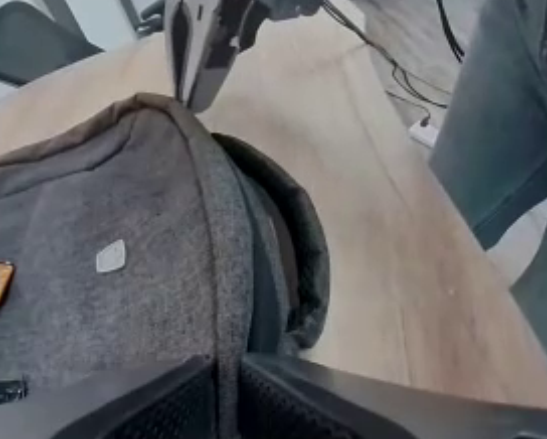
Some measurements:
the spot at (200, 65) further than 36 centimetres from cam No.
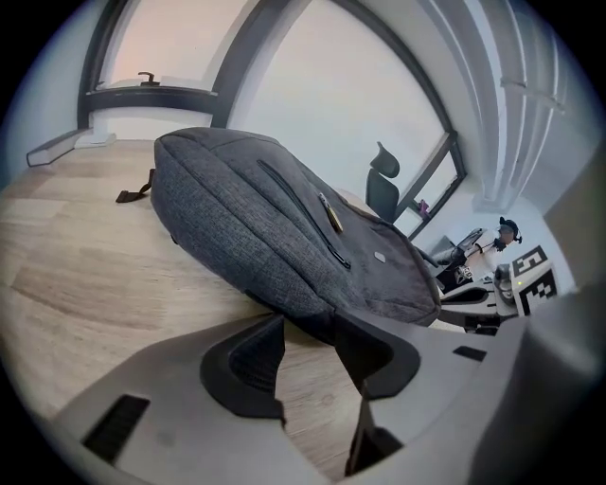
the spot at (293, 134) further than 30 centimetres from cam Yes.
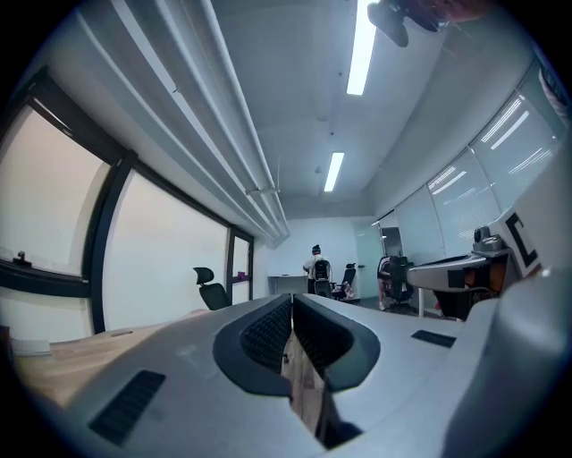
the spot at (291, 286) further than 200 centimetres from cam Yes.
